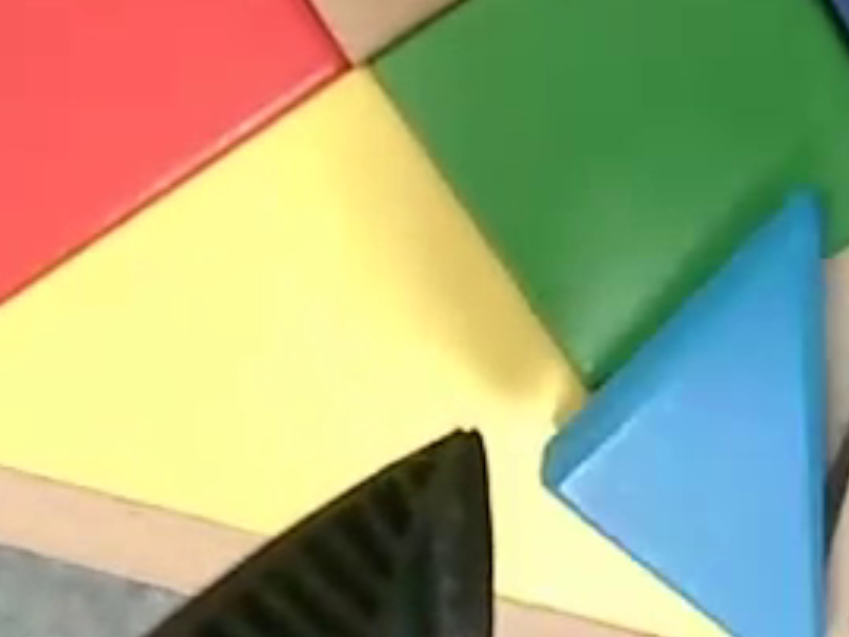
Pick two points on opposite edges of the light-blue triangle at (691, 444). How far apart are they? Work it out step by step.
Actual size ~ 2.7 cm
Opposite edges: (550, 444), (825, 444)
Apparent size = 825 - 550 = 275 px
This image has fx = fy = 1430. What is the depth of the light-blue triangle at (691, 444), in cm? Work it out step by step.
Distance = focal length * actual size / apparent size = 1430 * 2.7 / 275 = 14.0 cm
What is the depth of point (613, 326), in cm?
14.4
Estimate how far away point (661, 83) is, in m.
0.135
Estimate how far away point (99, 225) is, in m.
0.154
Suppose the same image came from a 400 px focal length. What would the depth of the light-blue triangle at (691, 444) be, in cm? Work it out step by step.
Distance = focal length * actual size / apparent size = 400 * 2.7 / 275 = 3.9 cm
